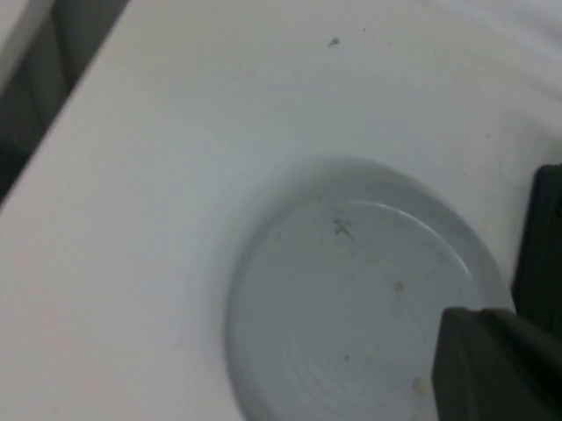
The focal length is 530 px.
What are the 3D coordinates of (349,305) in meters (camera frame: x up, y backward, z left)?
(-0.057, -0.340, -0.046)

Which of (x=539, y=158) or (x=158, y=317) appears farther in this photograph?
(x=539, y=158)

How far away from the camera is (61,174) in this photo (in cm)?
31.6

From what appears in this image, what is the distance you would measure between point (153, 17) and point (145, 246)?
0.547 feet

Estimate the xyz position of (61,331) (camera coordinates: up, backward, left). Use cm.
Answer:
(-6.1, -28.6, 11.5)

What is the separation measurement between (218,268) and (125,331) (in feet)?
0.211

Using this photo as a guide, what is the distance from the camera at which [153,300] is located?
30.6 cm

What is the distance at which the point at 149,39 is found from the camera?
1.193ft

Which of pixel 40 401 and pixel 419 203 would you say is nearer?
pixel 40 401

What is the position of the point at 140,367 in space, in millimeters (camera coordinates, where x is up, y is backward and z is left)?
(-83, -292, 75)

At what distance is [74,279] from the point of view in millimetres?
297

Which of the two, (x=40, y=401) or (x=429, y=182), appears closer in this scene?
(x=40, y=401)

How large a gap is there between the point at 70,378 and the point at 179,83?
0.196m

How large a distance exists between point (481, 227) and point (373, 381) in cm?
14.3

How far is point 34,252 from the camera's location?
297 mm

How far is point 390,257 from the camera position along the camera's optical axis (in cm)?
36.1

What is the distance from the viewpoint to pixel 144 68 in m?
0.355

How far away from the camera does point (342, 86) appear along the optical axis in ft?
1.302

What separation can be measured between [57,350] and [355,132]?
24.1 centimetres

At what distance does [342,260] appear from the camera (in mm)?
349

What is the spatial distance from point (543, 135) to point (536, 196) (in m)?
0.060
